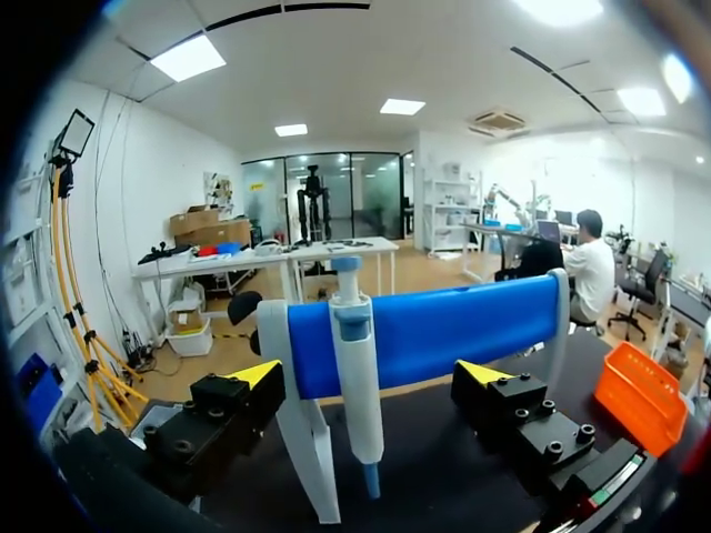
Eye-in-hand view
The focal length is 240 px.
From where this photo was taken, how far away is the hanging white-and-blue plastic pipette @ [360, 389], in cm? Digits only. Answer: 12.6
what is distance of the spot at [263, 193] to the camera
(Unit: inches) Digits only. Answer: 202.4
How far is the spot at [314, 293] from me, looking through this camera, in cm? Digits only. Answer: 288.1
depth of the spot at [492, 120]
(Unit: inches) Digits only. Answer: 113.0
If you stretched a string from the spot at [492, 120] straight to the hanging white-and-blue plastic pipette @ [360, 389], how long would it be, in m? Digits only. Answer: 4.381
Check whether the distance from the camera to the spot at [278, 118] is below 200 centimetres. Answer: no
